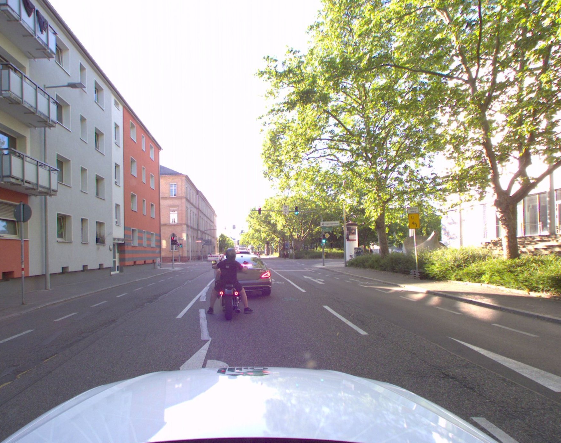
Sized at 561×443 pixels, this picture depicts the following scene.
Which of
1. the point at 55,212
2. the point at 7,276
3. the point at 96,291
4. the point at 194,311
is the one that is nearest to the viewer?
the point at 194,311

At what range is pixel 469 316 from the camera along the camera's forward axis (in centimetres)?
772

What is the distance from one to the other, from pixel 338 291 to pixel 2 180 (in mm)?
12062

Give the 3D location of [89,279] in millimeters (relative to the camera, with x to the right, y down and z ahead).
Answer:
(-10789, 3178, 15811)

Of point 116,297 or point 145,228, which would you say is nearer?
point 116,297

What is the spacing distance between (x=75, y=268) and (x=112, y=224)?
5106 mm

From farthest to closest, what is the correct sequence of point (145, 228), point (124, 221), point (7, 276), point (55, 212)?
1. point (145, 228)
2. point (124, 221)
3. point (55, 212)
4. point (7, 276)

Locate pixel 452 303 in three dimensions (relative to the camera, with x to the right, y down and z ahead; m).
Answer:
(4.84, 2.37, 9.52)

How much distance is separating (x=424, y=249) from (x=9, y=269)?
19.7m

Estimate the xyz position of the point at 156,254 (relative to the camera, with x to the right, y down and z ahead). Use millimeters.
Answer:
(-12229, 3198, 28623)

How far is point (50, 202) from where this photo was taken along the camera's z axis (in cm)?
1253

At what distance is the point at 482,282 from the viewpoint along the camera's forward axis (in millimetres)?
12481

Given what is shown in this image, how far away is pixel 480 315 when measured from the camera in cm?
788

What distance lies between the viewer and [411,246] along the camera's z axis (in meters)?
19.3

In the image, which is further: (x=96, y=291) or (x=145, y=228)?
(x=145, y=228)

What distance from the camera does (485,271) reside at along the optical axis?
1226cm

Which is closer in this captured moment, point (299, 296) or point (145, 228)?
point (299, 296)

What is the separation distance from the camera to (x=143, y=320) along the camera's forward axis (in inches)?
261

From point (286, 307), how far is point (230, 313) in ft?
6.62

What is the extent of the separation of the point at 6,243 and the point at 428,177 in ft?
76.9

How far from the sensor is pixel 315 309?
8.05m

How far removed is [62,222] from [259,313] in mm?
12471

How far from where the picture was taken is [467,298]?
10.1 metres
